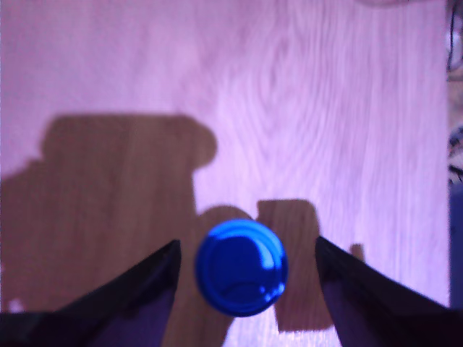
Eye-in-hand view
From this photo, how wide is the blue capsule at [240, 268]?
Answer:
3.7 centimetres
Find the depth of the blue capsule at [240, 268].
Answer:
12.6 centimetres
